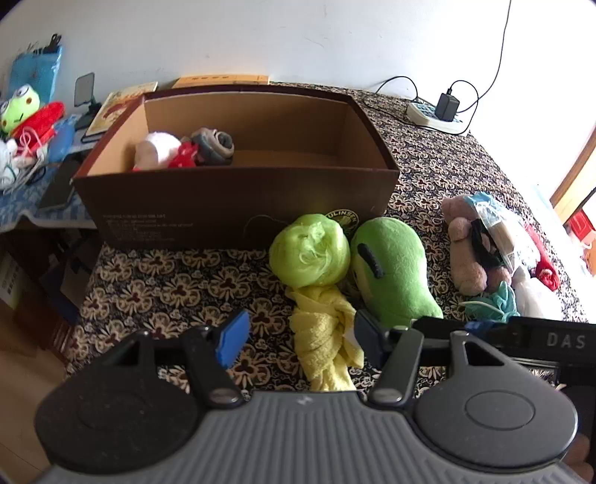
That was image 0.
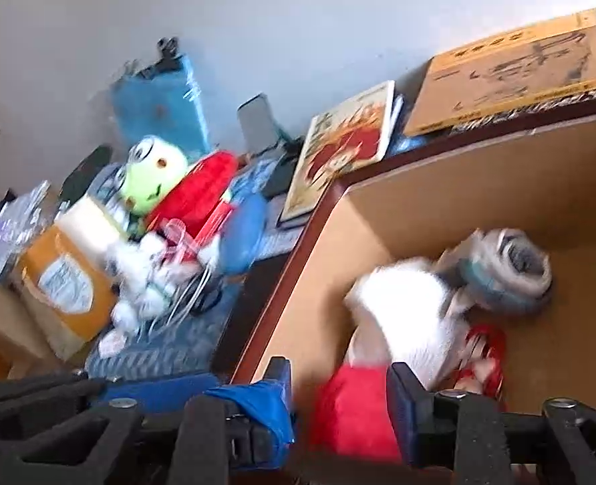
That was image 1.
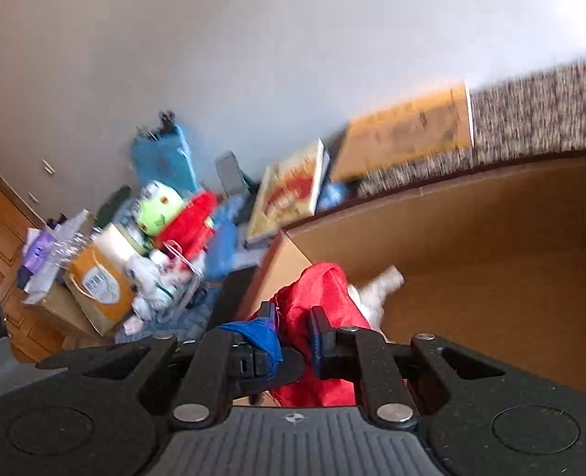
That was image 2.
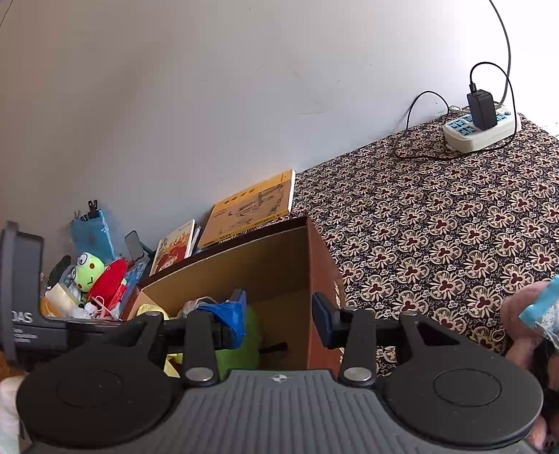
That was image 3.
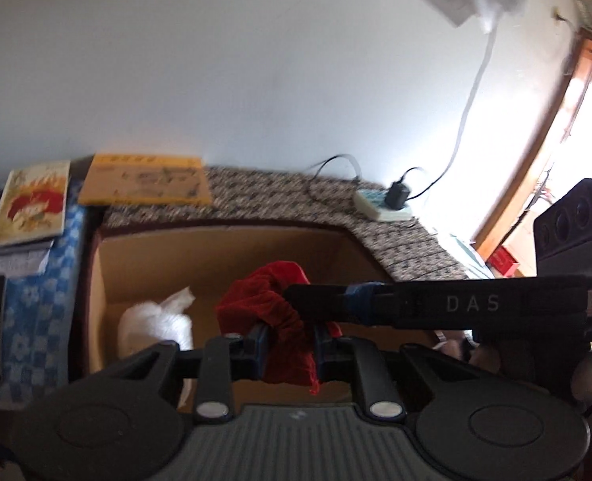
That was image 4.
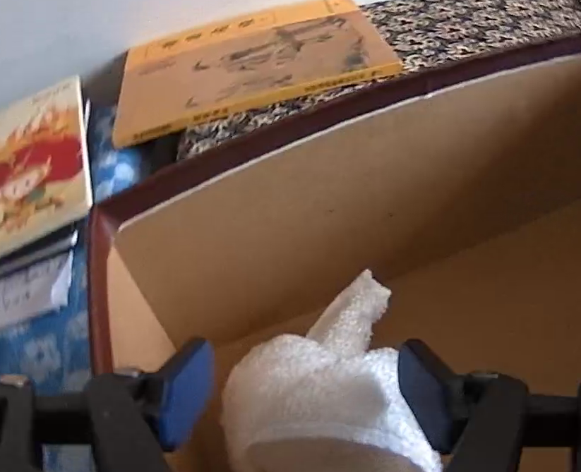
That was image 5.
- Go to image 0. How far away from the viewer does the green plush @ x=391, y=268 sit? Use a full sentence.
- The camera is separated from the green plush @ x=391, y=268 by 230 mm.
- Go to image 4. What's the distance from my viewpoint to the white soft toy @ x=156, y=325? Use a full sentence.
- The camera is separated from the white soft toy @ x=156, y=325 by 228 mm.
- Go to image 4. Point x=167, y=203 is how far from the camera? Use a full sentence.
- The distance between the lens and point x=167, y=203 is 490 mm.
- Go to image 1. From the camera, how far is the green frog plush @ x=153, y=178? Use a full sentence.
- Along the camera's viewing axis, the green frog plush @ x=153, y=178 is 802 mm out.
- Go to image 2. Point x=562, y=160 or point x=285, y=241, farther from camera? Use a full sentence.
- Between point x=285, y=241 and point x=562, y=160, the one that lies farther from the camera is point x=285, y=241.
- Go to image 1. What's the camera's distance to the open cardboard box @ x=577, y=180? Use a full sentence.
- The estimated depth of the open cardboard box @ x=577, y=180 from the camera is 288 mm.
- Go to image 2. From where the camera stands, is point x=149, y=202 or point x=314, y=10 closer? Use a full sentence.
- For point x=149, y=202 versus point x=314, y=10, closer to the camera is point x=314, y=10.
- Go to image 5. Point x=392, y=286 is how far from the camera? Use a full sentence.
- The distance between the lens and point x=392, y=286 is 273 mm.
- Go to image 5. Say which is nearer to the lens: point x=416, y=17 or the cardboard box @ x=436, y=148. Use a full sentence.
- Between point x=416, y=17 and the cardboard box @ x=436, y=148, the lens is nearest to the cardboard box @ x=436, y=148.
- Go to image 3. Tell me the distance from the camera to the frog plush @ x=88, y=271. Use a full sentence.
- The camera sees the frog plush @ x=88, y=271 at a depth of 701 mm.
